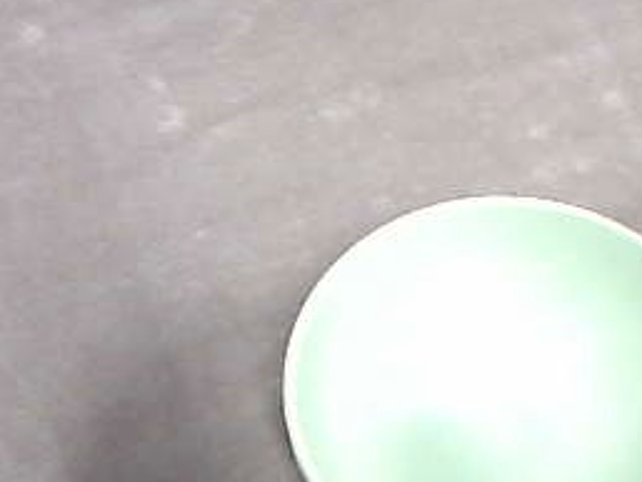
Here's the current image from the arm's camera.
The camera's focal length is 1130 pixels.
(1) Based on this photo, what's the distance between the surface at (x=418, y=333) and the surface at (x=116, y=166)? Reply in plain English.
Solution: Around 6.6 inches.
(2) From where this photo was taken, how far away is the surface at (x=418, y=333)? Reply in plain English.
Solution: The depth is 16.6 inches.
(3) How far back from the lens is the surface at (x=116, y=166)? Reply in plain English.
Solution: Somewhere near 20.4 inches.
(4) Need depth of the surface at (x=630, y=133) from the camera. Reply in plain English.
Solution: That's 20.5 inches.
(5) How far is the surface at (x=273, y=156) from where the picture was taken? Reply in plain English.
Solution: 20.4 inches, roughly.
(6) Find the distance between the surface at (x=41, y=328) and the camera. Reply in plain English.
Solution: Roughly 18.4 inches from the viewpoint.
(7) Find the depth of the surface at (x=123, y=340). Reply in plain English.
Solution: Roughly 18.2 inches from the viewpoint.
